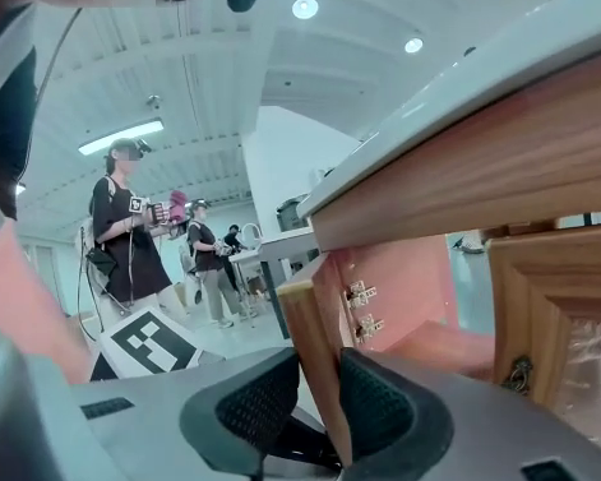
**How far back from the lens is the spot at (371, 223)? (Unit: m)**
0.203 m.

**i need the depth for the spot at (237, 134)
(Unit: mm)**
3353 mm.

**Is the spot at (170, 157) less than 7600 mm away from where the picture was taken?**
Yes.

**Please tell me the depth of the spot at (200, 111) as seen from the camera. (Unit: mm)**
2431 mm.

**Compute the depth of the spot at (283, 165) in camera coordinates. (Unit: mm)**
3711 mm.

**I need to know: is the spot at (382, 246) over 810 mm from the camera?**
No.

